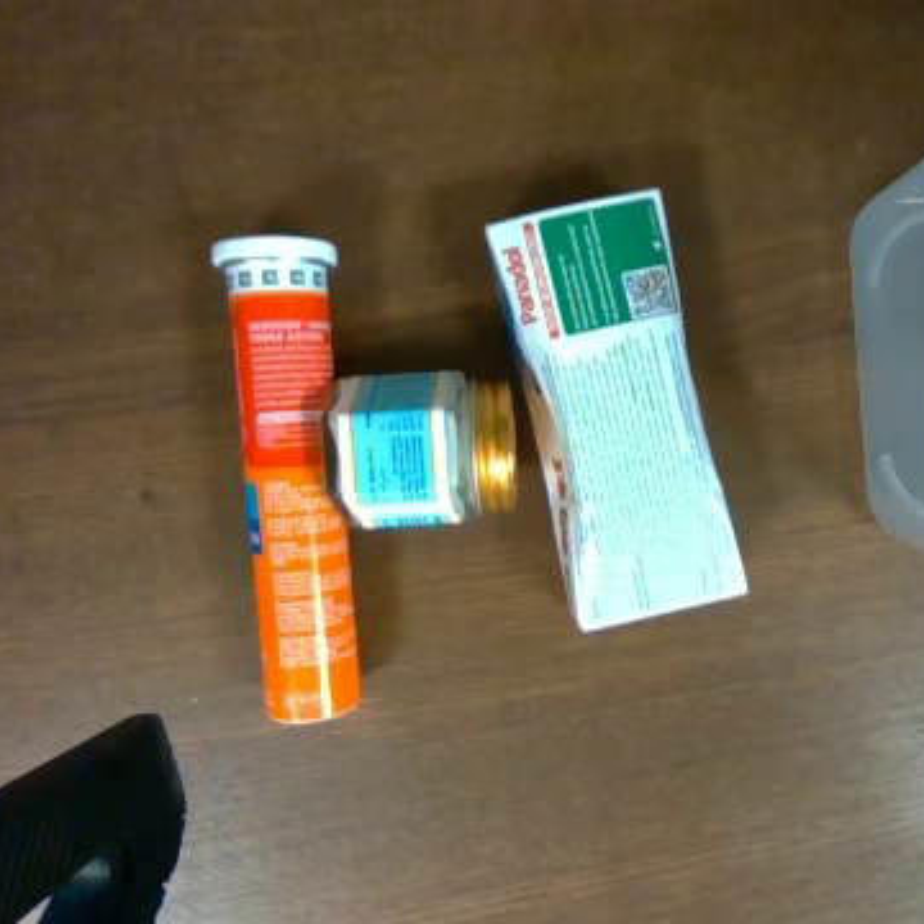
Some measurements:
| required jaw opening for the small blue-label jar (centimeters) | 5.0 |
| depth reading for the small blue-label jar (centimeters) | 22.5 |
